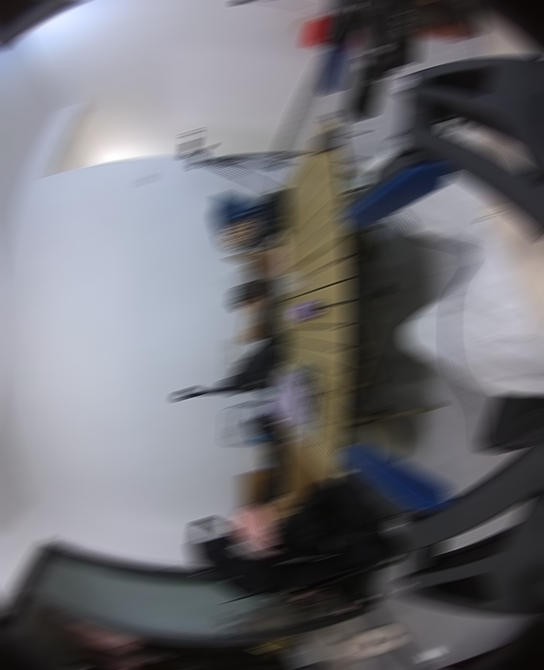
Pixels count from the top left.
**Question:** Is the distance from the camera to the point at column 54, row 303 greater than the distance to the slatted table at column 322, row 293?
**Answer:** Yep.

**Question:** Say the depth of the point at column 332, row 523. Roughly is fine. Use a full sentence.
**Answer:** The photo places the point at column 332, row 523 at a depth of 853mm.

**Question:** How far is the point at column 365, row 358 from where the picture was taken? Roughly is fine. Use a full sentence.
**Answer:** From the viewpoint of this photo, the point at column 365, row 358 is 714mm away.

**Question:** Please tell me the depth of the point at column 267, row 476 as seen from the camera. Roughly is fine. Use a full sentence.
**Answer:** The distance between the lens and the point at column 267, row 476 is 1677mm.

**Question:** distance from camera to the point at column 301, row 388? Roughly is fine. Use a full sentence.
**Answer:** In this image, the depth of the point at column 301, row 388 is roughly 793mm.

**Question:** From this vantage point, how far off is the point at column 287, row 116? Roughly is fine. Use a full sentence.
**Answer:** Looking through the camera, the point at column 287, row 116 is about 2023mm away.

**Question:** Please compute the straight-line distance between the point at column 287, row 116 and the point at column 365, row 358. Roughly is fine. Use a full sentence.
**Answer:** A straight line from the point at column 287, row 116 to the point at column 365, row 358 would be 2784mm long.

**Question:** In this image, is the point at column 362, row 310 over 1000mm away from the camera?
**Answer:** Nope.

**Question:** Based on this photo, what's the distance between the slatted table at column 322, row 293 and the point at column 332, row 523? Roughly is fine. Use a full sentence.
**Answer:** The distance separating the slatted table at column 322, row 293 and the point at column 332, row 523 is roughly 932mm.

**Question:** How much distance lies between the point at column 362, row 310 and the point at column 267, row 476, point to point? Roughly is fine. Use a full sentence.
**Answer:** A straight line from the point at column 362, row 310 to the point at column 267, row 476 would be 1447mm long.

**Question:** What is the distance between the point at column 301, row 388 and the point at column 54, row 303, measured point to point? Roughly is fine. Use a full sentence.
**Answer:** The 3D distance between the point at column 301, row 388 and the point at column 54, row 303 comes to 1831mm.

